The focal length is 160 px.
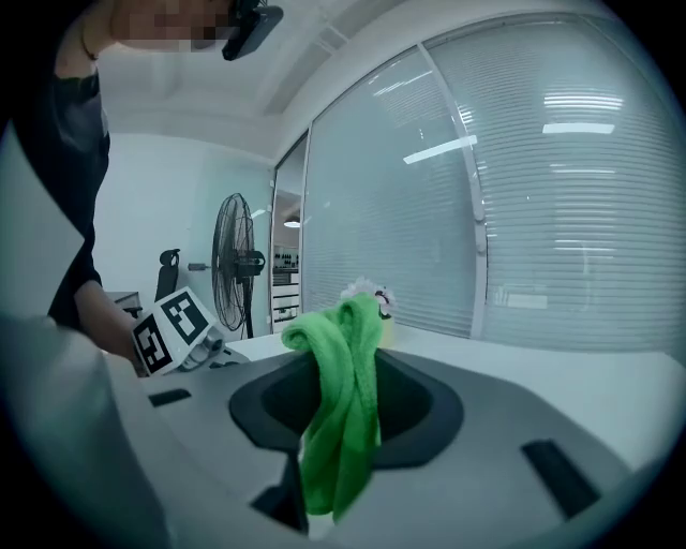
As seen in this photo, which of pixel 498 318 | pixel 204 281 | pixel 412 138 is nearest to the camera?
pixel 498 318

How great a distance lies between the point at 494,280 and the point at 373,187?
0.616m

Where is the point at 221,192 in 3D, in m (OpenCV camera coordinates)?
(-1.397, -0.818, 1.319)

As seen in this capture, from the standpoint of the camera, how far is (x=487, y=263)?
1.312ft

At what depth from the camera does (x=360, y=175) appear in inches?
29.58

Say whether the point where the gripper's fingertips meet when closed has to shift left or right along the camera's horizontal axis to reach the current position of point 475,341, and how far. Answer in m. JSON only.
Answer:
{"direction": "right", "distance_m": 0.370}

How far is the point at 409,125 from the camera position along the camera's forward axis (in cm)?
54.3

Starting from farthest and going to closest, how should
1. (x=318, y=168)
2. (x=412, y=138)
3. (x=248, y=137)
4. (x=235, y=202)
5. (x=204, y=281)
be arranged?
(x=248, y=137)
(x=204, y=281)
(x=318, y=168)
(x=235, y=202)
(x=412, y=138)

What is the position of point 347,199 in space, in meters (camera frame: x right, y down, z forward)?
(-0.032, -0.374, 0.820)

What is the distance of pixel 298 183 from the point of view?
139.1 cm

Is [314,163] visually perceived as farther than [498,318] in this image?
Yes

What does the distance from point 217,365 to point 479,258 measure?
63.3 cm

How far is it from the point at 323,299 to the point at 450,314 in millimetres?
733

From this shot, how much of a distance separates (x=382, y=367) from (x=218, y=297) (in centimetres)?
114.5

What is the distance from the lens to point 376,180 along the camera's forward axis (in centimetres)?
68.6

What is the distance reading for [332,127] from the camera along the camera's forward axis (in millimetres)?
898

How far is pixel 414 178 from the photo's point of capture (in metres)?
0.563

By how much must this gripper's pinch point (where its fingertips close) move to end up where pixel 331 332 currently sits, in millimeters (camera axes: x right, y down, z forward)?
(-6, -15, -14)

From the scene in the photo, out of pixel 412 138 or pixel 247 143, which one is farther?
pixel 247 143

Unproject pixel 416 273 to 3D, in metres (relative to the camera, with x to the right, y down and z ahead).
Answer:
(0.236, 0.015, 0.584)

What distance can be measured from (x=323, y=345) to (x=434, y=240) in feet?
1.824

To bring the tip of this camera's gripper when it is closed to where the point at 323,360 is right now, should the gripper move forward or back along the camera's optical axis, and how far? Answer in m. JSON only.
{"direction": "back", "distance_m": 0.025}

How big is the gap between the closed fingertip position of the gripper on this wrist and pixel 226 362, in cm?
19.1

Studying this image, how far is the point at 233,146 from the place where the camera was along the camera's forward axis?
1.330m

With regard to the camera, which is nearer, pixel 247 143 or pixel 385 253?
pixel 385 253

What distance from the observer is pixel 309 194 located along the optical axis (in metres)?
1.079

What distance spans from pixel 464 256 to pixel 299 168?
62.25 inches
